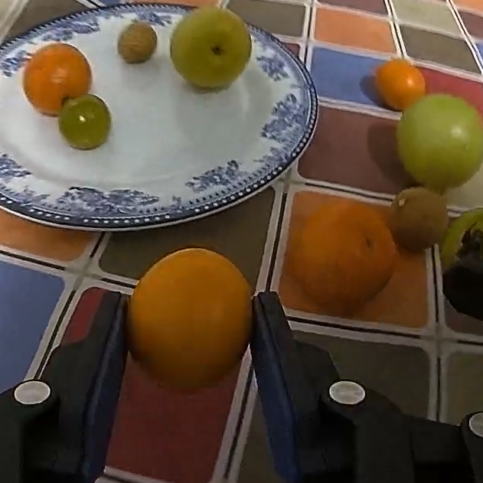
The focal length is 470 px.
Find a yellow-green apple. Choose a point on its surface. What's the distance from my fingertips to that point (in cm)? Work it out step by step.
Where the fingertips would meet: pixel (187, 308), depth ≈ 13.1 cm
Yellow-green apple: pixel (211, 47), depth ≈ 25.8 cm
Ahead = object depth - fingertip depth = 25.8 - 13.1 = 12.7 cm
Right of the fingertips ≈ 1.3 cm
Down from the fingertips ≈ -11.3 cm
Distance = sqrt(ahead^2 + right^2 + down^2) = sqrt(12.7^2 + 1.3^2 + (-11.3)^2) = 17.0 cm
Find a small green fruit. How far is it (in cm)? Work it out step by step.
Position in the image: (85, 122)
Edges: (59, 133), (110, 114)
Size in pixels = sqrt((110 - 59)^2 + (133 - 114)^2) = 54 px
Real size ≈ 2.8 cm
Depth = focal length * real size / size in pixels = 470 * 2.8 / 54 = 24.4 cm
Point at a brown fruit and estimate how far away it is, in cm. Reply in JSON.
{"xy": [418, 217], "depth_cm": 19.0}
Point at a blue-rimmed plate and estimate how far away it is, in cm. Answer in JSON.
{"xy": [118, 194], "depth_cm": 21.4}
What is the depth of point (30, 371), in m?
0.162
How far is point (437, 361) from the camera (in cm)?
16.2
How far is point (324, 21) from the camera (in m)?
0.365
